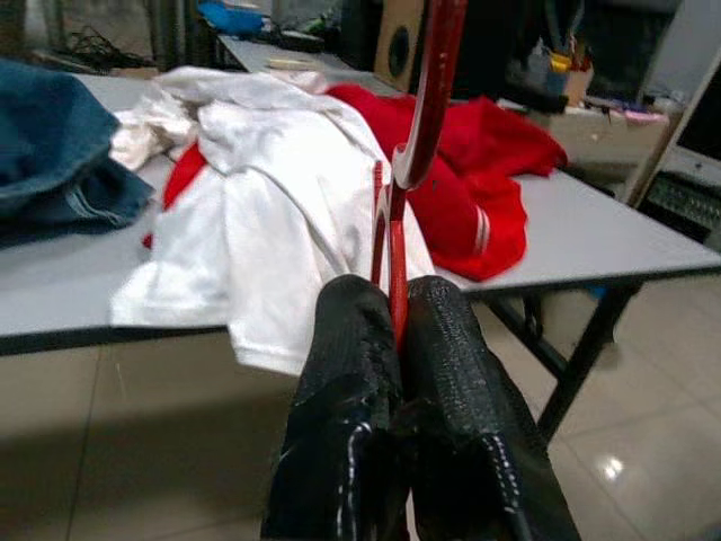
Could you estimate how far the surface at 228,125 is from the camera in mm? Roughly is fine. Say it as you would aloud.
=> four hundred fifty-six millimetres
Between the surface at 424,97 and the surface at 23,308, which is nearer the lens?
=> the surface at 424,97
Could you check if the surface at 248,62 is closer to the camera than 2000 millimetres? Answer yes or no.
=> yes
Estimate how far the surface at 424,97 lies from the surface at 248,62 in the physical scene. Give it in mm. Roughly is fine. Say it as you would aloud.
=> one thousand one hundred eighty-seven millimetres
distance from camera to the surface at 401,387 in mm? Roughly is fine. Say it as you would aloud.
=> sixty-five millimetres
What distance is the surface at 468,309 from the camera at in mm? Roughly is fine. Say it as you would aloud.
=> eighty-one millimetres
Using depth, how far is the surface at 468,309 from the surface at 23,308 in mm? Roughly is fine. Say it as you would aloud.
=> two hundred eighty-three millimetres
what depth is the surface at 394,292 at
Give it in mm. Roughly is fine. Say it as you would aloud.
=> eighty-four millimetres
